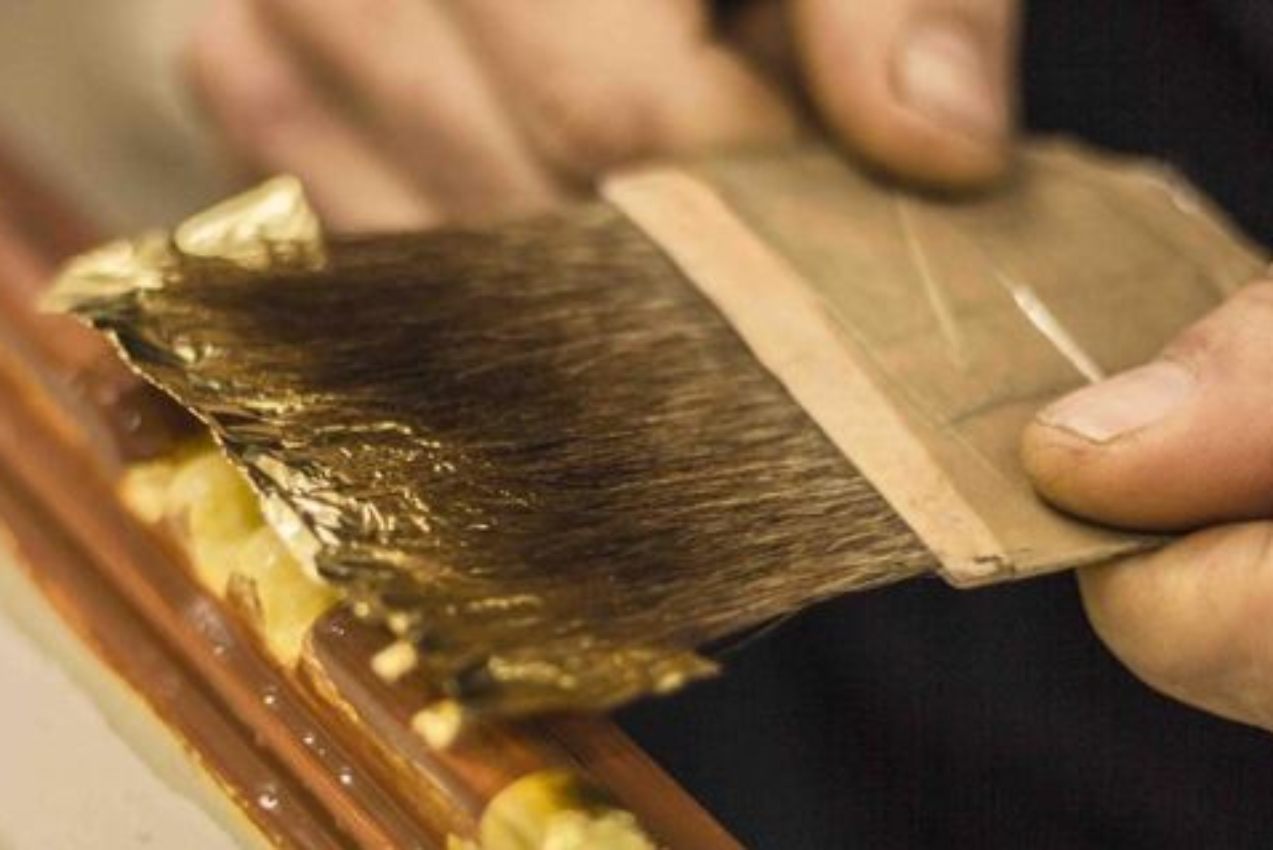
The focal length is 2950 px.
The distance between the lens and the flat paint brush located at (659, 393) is 25.6 cm.
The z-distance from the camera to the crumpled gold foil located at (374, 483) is 24.1 cm.
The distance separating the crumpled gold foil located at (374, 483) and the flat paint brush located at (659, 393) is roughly 3.0 cm.
